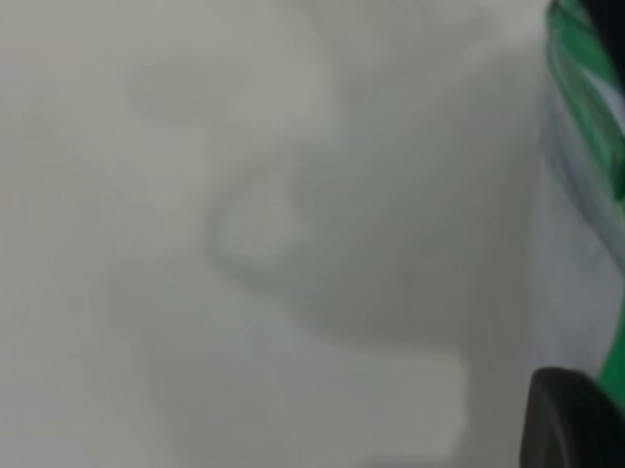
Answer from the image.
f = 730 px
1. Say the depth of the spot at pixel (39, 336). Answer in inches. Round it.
12 inches
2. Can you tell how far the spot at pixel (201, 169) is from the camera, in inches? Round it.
12 inches
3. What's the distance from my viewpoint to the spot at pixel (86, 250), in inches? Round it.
12 inches
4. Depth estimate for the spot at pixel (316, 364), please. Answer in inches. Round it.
11 inches
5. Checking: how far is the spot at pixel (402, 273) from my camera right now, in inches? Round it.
11 inches
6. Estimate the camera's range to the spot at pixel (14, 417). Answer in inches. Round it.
11 inches
